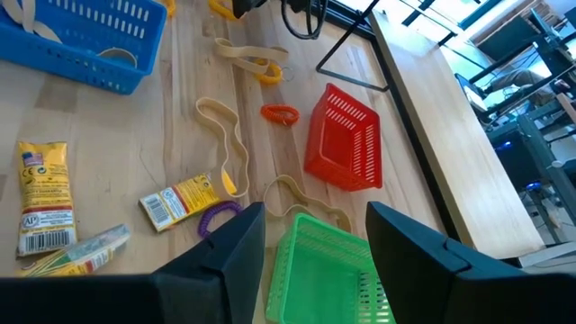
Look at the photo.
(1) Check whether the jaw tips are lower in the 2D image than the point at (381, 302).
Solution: No.
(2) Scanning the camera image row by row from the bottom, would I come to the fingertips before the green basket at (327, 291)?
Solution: No.
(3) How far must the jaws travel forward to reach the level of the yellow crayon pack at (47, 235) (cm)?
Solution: 9.2 centimetres in the pointing direction.
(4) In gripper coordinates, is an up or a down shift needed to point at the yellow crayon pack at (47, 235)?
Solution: It's down.
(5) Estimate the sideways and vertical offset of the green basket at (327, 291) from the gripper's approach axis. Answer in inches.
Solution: Move the gripper 1.1 inches right and 8.6 inches down.
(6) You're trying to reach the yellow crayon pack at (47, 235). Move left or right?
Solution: My answer: left.
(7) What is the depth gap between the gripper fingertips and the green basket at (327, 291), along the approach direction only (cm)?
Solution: 18.3 centimetres in the pointing direction.
